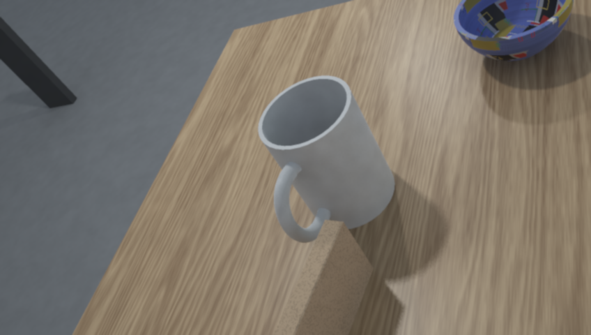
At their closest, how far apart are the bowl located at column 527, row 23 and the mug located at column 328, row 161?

0.11 meters

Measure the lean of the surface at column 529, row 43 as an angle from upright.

15°

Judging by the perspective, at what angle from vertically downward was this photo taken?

50°

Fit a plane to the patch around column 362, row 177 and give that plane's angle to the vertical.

0°

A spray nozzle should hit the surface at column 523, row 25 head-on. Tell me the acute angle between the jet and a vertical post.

1°

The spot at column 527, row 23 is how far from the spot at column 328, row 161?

0.23 meters

